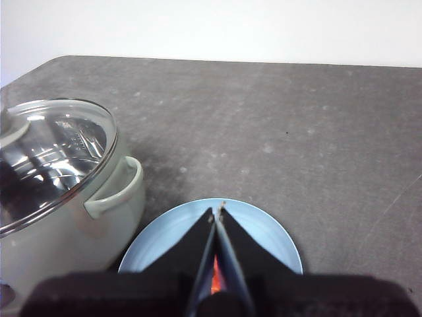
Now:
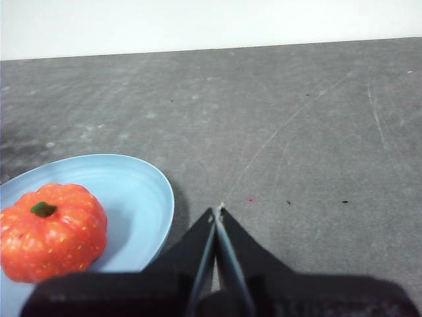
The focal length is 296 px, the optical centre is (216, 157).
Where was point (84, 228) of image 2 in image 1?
hidden
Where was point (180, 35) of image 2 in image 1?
[295, 48]
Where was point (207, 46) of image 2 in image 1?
[322, 60]
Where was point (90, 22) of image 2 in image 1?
[210, 30]
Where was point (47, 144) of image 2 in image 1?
[181, 169]
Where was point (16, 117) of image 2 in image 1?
[151, 131]
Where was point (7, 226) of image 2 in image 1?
hidden
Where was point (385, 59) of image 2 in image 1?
out of view
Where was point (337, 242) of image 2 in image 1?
out of view
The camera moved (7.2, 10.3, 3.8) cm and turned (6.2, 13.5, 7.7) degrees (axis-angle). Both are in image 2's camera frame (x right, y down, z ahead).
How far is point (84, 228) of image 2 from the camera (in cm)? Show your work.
In image 1: hidden, so can't triangulate
Depth ≈ 22.1 cm
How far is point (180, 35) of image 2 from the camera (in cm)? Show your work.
In image 1: (295, 48)
Lens distortion: small
With the camera's turn undone = (295, 48) rotated by (-6.2, -13.5, -7.7) degrees = (210, 81)
Parallax in y = 81 − 35 = 46 px
Pixels from centre = 81 − 157 = -76 px
Depth = (focal length × move down − pixels from centre × move ahead) ÷ parallax = (296 × 10.3 − (-76) × 3.8) ÷ 46 = (3048.8 − (-288.8)) ÷ 46 = 3337.6 ÷ 46 = 72.6 cm
